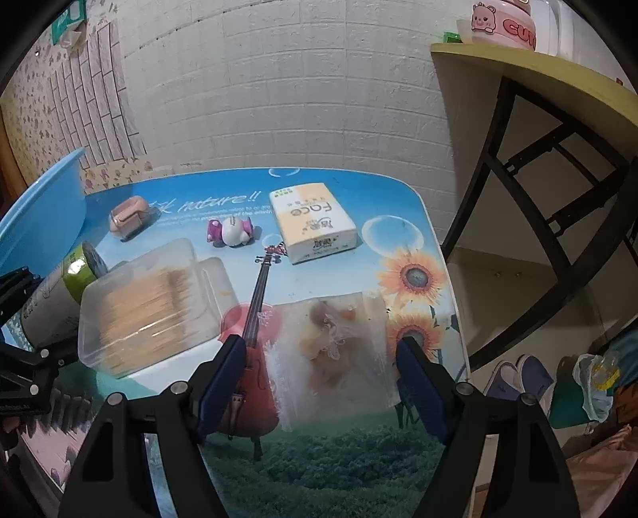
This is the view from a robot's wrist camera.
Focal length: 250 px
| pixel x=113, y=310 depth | 0.132 m. |
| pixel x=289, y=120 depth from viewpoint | 0.563 m. |
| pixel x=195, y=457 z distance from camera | 0.043 m. |
